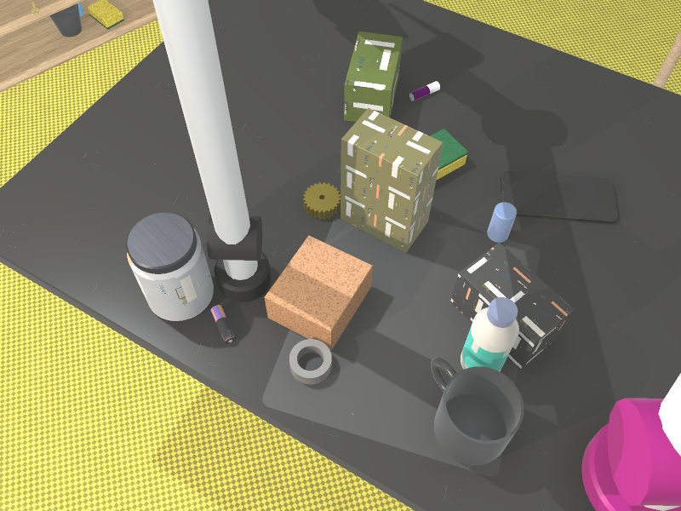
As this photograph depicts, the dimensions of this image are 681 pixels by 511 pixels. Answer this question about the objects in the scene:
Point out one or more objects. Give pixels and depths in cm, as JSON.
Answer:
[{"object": "box", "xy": [519, 287], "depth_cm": 79.9}]

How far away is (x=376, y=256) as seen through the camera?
2.982 ft

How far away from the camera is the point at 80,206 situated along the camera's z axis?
951 mm

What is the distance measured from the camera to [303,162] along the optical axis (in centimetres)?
99.8

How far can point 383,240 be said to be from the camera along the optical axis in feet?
3.019

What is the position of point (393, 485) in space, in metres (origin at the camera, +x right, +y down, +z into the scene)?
(0.058, 0.252, 0.746)

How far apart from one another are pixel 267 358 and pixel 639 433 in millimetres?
417

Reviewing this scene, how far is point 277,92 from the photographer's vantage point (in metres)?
1.077

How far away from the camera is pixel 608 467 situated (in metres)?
0.724

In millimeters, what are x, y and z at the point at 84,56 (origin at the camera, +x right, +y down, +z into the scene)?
(-774, -601, 2061)

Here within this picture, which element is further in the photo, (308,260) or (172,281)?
(308,260)

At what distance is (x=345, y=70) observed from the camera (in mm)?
1106

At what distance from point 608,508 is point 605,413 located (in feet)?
0.399

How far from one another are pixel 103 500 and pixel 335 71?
0.946 m

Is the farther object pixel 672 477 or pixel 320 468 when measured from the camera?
pixel 320 468

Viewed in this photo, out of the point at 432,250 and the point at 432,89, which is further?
the point at 432,89

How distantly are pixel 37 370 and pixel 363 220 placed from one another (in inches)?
38.03

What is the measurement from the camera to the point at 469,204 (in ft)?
3.143
